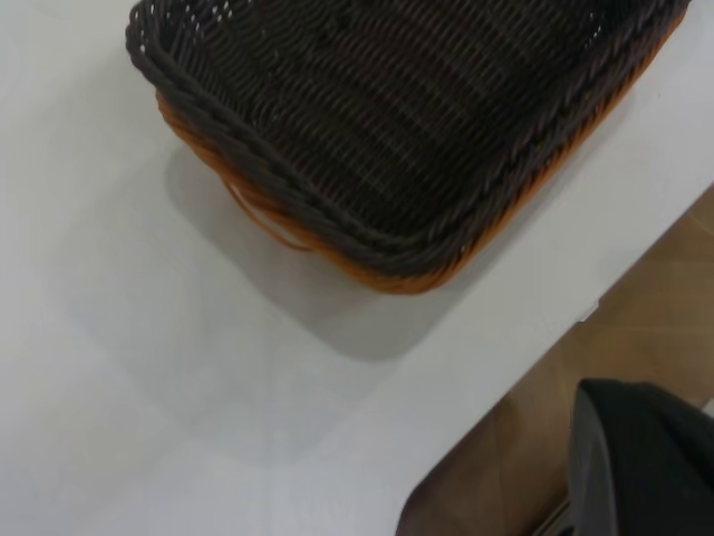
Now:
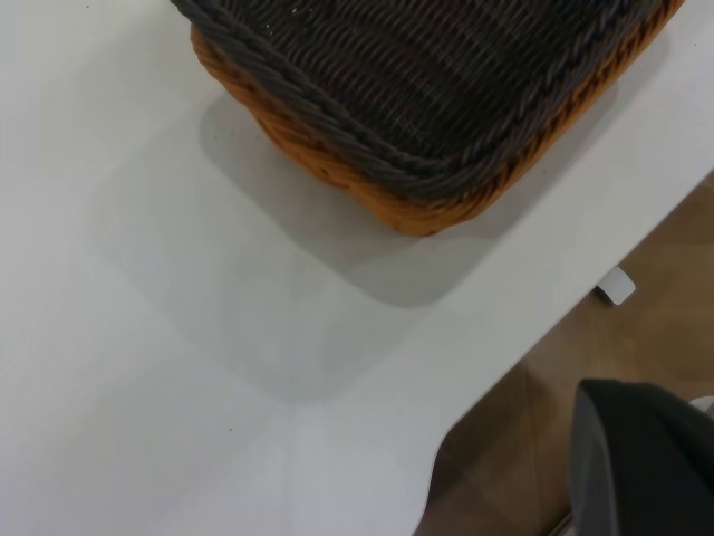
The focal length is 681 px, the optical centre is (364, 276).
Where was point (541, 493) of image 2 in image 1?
[507, 509]
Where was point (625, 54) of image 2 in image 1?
[590, 120]
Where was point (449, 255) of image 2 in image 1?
[416, 308]
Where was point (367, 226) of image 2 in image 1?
[335, 278]
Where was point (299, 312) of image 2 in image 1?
[266, 367]
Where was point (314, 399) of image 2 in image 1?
[280, 457]
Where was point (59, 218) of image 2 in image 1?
[18, 270]
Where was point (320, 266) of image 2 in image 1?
[287, 319]
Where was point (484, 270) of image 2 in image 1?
[451, 324]
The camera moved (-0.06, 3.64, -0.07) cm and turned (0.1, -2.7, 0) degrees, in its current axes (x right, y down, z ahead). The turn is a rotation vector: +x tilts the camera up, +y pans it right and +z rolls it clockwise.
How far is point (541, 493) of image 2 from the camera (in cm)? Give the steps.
Same point in image 1: (507, 509)
Lens distortion: small
Corrected for the turn = (507, 509) rotated by (-0.1, 2.7, 0) degrees = (541, 513)
Disparity in y = 513 - 493 = 20 px
Pixels from centre = 513 - 276 = 237 px
Depth = (focal length * move down - pixels from centre * move ahead) / disparity = (681 * 3.64 - 237 * (-0.07)) / 20 = (2478.84 - (-16.59)) / 20 = 2495.43 / 20 = 124.8 cm
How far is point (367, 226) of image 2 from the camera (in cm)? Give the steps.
Same point in image 1: (335, 278)
Lens distortion: small
Corrected for the turn = (335, 278) rotated by (-0.1, 2.7, 0) degrees = (367, 279)
Disparity in y = 279 - 226 = 53 px
Pixels from centre = 279 - 276 = 3 px
Depth = (focal length * move down - pixels from centre * move ahead) / disparity = (681 * 3.64 - 3 * (-0.07)) / 53 = (2478.84 - (-0.21)) / 53 = 2479.05 / 53 = 46.8 cm
